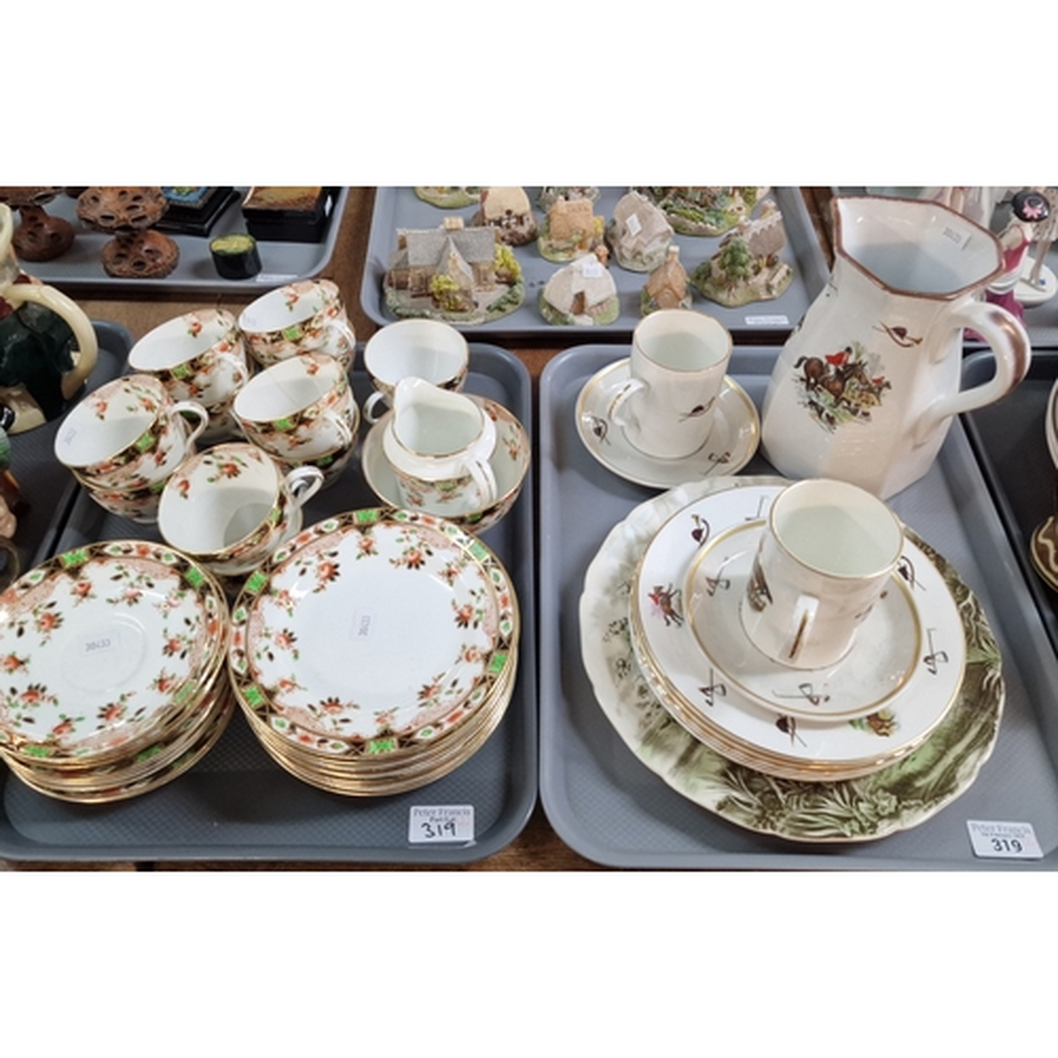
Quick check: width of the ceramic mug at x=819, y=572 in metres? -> The ceramic mug at x=819, y=572 is approximately 0.077 metres in width.
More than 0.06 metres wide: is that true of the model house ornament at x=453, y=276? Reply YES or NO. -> YES
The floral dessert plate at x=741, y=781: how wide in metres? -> For the floral dessert plate at x=741, y=781, the width is 0.253 metres.
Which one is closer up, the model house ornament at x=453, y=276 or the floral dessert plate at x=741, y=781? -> Between the model house ornament at x=453, y=276 and the floral dessert plate at x=741, y=781, the lens is nearest to the floral dessert plate.
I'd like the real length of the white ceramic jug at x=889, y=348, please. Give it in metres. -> The longest measurement of the white ceramic jug at x=889, y=348 is around 0.188 metres.
